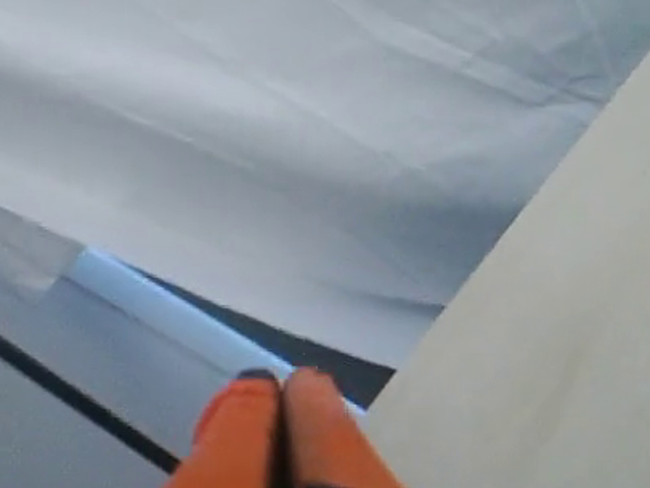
distance camera point 288,437
Answer in metres. Leave out the unit.
=> 0.099
farther from camera: point 60,10 or point 480,342?
=> point 60,10
Determine whether point 464,2 is located at a distance greater than 0.4 meters from the camera.
=> yes
Range to point 74,458 in metres? Leave out the unit.
=> 1.023
How far away does point 56,466 sit from the point where this was shot in metres? Leave out the unit.
=> 1.031
